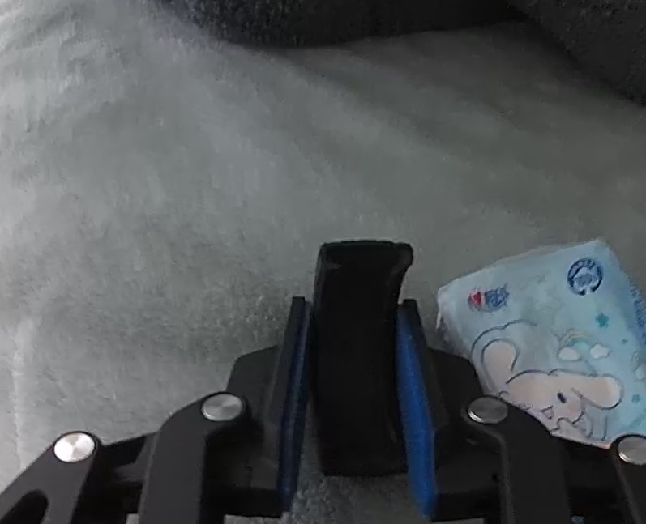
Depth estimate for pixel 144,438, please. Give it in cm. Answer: Approximately 8 centimeters.
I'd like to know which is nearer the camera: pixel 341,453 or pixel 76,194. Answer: Pixel 341,453.
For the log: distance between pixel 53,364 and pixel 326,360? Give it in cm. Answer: Approximately 7 centimeters.
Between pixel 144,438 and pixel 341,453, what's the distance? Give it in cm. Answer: Approximately 4 centimeters.
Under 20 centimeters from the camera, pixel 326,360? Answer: Yes.
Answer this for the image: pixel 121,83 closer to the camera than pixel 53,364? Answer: No.
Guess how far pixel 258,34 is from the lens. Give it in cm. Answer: Approximately 19 centimeters.
